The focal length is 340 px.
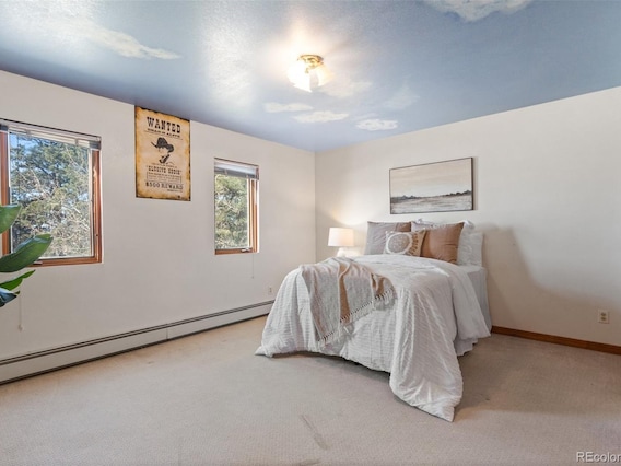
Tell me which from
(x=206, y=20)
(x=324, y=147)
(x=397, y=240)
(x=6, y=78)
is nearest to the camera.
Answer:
(x=206, y=20)

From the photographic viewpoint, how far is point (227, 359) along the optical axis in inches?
113

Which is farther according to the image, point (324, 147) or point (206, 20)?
point (324, 147)

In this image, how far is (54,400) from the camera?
2.13m

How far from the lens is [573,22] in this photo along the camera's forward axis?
2.02 metres

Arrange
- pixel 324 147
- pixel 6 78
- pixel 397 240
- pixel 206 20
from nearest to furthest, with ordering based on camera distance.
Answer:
pixel 206 20 → pixel 6 78 → pixel 397 240 → pixel 324 147

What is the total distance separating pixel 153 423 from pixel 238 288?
2244 mm

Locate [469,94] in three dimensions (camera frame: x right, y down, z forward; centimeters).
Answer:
(140, -122, 305)

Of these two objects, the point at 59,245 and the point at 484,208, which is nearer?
the point at 59,245

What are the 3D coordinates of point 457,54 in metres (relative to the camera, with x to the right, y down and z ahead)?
(0.99, -1.21, 2.35)

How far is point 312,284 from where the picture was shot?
2784mm

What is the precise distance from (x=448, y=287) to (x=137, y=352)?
2732mm

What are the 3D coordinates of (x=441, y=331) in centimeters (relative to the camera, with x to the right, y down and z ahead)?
(82, 62, 218)

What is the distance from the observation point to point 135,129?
10.3 ft

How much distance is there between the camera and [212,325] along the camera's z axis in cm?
376

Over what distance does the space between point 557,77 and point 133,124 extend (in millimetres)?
3623

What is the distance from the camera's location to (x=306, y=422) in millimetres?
1907

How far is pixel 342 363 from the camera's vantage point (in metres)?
2.76

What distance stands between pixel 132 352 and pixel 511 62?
3859mm

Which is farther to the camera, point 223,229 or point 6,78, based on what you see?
point 223,229

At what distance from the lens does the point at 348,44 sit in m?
2.15

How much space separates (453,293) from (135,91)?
9.97ft

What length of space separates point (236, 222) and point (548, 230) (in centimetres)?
328
